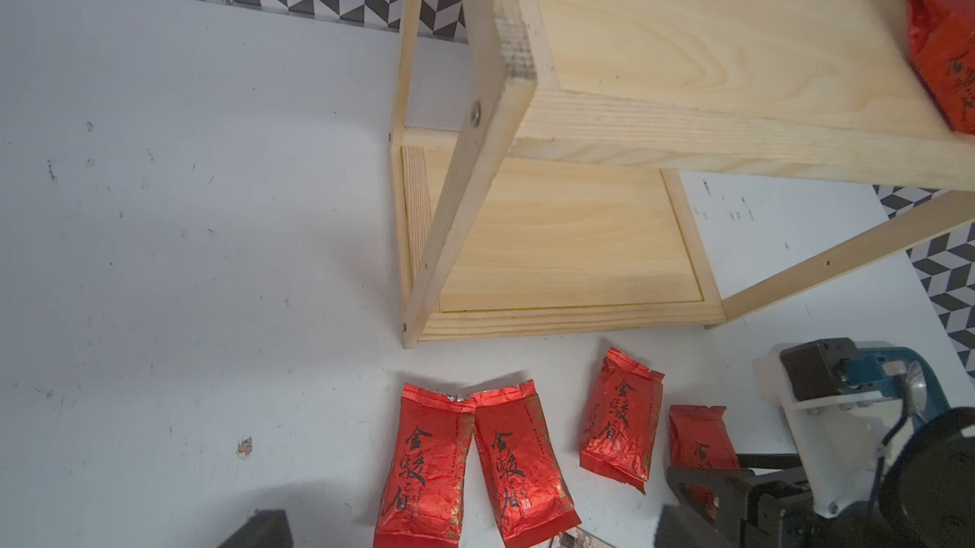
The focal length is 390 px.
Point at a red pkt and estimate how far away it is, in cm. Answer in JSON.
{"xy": [419, 525], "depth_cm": 25.1}
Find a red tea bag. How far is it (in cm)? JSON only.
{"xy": [625, 404], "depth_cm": 30.4}
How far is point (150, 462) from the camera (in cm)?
24.2
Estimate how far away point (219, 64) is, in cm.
35.1
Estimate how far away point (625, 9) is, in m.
0.155
